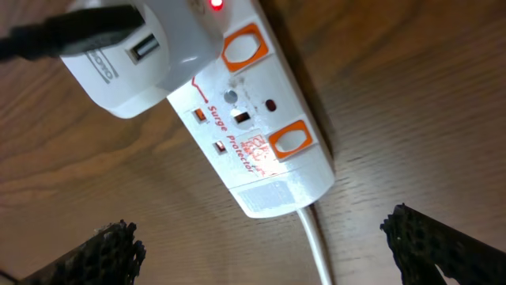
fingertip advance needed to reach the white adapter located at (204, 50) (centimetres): 4
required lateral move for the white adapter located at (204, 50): left
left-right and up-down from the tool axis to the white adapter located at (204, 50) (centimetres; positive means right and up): -2, 6
